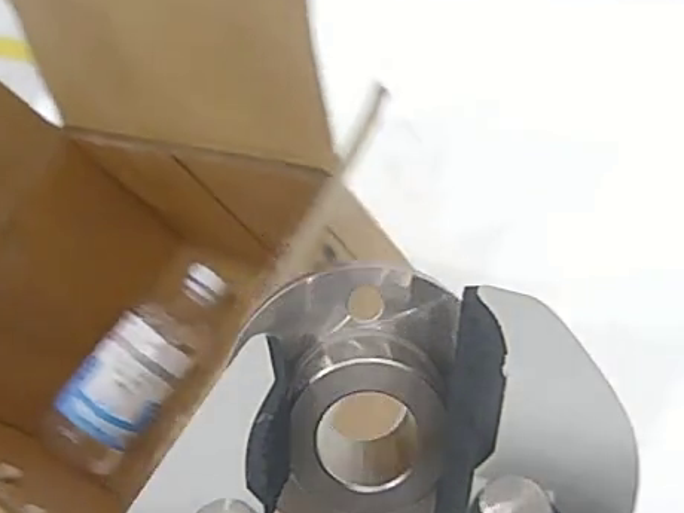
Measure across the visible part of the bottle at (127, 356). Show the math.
True size ≈ 6.6 cm
Edges: (104, 337), (171, 391)
Size in the image = √((171 − 104)² + (391 − 337)²) = 86 px
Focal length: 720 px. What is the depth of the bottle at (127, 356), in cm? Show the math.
Distance = focal length × true size ÷ size in the image = 720 × 6.6 ÷ 86 = 55.3 cm
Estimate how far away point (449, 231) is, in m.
0.53
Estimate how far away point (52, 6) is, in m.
0.47
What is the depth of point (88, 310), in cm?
60.7
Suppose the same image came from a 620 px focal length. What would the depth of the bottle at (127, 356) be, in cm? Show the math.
Distance = focal length × true size ÷ size in the image = 620 × 6.6 ÷ 86 = 47.6 cm
